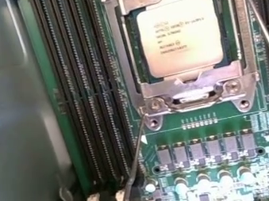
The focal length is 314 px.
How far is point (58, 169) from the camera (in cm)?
20.9
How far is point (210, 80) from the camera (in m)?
0.178
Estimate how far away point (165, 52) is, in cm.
17.7
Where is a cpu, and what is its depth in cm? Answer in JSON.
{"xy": [180, 34], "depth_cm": 17.2}
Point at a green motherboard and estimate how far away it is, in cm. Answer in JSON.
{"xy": [229, 151], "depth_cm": 18.9}
